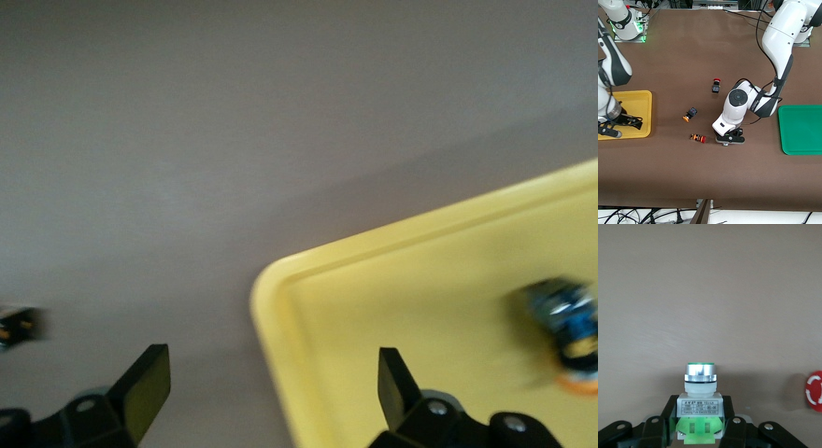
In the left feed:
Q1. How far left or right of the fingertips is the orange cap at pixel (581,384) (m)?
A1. 0.21 right

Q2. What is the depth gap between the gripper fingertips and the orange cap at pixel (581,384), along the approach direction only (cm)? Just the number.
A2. 8

